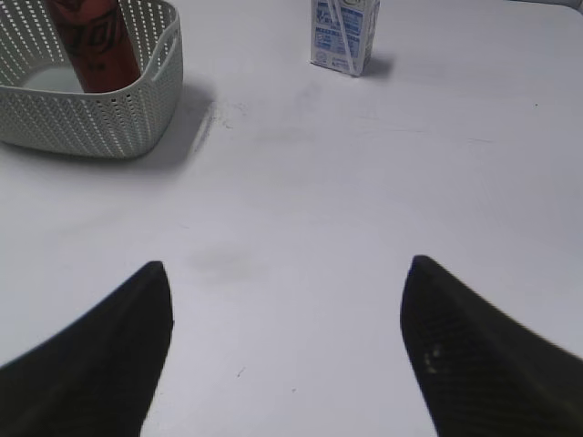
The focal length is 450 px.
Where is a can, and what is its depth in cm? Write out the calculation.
Pixel: (92, 41)
Opposite edges: (65, 50), (127, 30)
Span in the image = √((127 − 65)² + (50 − 30)²) = 65 px
True span ≈ 5.1 cm
Distance from the camera = focal length × true span / span in the image = 450 × 5.1 / 65 = 35.3 cm
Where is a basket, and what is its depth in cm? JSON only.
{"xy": [101, 113], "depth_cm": 35.1}
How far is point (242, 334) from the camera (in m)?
0.314
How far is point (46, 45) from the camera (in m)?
0.481
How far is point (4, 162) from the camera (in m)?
0.421
